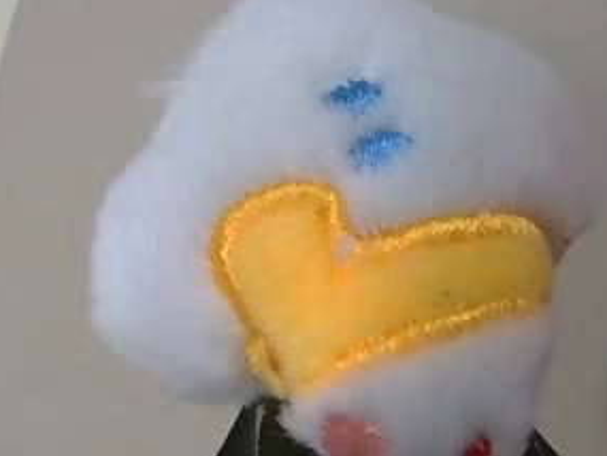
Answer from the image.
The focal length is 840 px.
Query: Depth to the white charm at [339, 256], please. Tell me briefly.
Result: The white charm at [339, 256] sits 7.2 cm from the camera.
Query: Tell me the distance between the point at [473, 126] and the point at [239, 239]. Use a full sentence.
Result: The real-world distance between the point at [473, 126] and the point at [239, 239] is approximately 2.4 cm.
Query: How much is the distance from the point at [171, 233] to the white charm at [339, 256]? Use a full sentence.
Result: A string stretched from the point at [171, 233] to the white charm at [339, 256] would measure 1.7 cm.
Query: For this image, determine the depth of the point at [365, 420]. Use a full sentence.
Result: By my estimate, the point at [365, 420] is 6.8 cm from the camera.
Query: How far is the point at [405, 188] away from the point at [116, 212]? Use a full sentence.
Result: The point at [116, 212] lies at a distance from the point at [405, 188] of about 2.8 cm.
